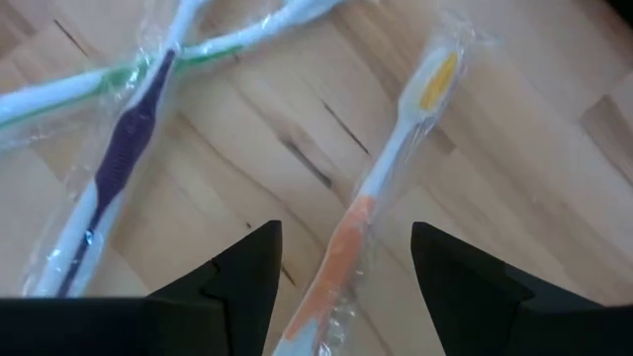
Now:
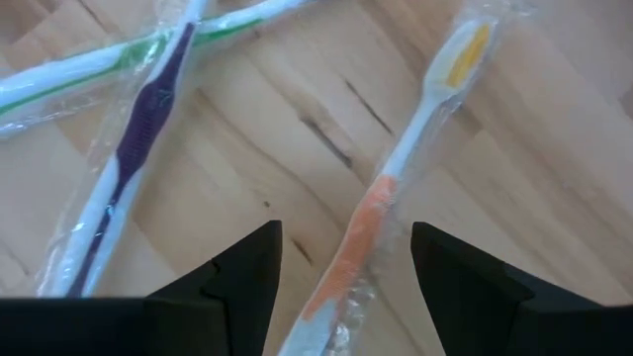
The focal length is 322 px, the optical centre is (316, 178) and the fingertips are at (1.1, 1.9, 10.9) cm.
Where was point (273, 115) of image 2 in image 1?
[253, 137]
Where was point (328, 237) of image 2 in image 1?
[309, 257]
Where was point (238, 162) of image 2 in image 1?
[220, 184]
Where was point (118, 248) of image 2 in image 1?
[96, 274]
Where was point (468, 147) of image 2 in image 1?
[442, 166]
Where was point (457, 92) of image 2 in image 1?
[430, 114]
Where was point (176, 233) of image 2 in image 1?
[156, 257]
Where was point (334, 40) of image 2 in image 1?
[313, 65]
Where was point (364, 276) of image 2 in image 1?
[345, 295]
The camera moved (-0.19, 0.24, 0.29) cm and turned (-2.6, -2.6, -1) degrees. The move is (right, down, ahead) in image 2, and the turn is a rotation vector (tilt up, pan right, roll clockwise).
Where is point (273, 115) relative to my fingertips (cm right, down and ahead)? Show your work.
Match in image 1: (253, 137)
Lens distortion: small
With the camera's turn undone = (253, 137) rotated by (2.6, 2.6, 1) degrees = (269, 121)
Disparity in y = 121 − 115 = 6 px, too small to triangulate
Estimated depth ≈ 12.5 cm
Right of the camera = (x − centre x) × depth / focal length = (273 − 316) × 12.5 / 322 = -1.7 cm
Down from the camera = (y − centre y) × depth / focal length = (115 − 178) × 12.5 / 322 = -2.4 cm
Offset = (right, down, depth) − fingertips = (-1.7, -2.4, 12.5) − (1.1, 1.9, 10.9) = (-2.8, -4.3, 1.6) cm
If I closed now, would that point be between the fingertips? no
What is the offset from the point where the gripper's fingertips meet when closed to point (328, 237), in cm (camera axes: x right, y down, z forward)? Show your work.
Match in image 1: (309, 257)
Lens distortion: small
With the camera's turn undone = (309, 257) rotated by (2.6, 2.6, 1) degrees = (322, 242)
Disparity in x = 322 − 328 = -6 px, too small to triangulate
Estimated depth ≈ 12.2 cm
Right of the camera = (x − centre x) × depth / focal length = (328 − 316) × 12.2 / 322 = 0.5 cm
Down from the camera = (y − centre y) × depth / focal length = (237 − 178) × 12.2 / 322 = 2.2 cm
Offset = (right, down, depth) − fingertips = (0.5, 2.2, 12.2) − (1.1, 1.9, 10.9) = (-0.6, 0.3, 1.3) cm
If I closed now, would that point be between the fingertips? maybe
